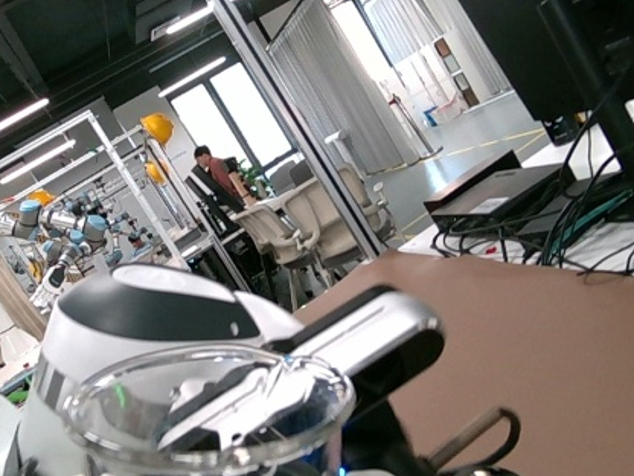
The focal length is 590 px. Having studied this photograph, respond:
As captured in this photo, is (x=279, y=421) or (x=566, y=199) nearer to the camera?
(x=279, y=421)

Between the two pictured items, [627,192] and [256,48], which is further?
[256,48]

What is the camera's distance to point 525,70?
1.012 meters

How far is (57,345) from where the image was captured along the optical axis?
19.5 centimetres

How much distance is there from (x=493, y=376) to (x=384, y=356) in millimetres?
500

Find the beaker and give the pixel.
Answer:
(204,443)

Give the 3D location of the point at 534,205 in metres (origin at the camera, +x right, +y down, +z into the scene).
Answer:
(0.374, -0.057, 1.045)

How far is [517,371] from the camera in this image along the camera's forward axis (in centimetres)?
66.1

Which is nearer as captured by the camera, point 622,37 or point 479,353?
point 479,353

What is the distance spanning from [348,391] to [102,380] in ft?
0.173

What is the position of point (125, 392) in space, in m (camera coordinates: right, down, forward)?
(-0.041, 0.034, 0.126)

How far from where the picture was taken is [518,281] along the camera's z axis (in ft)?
2.830

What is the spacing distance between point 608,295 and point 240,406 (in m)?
0.675

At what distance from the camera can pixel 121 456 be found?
0.317ft

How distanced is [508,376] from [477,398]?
43 millimetres

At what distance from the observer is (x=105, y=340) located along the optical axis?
18.7 centimetres

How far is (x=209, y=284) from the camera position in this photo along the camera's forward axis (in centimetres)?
21.8

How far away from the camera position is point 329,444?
0.110 meters
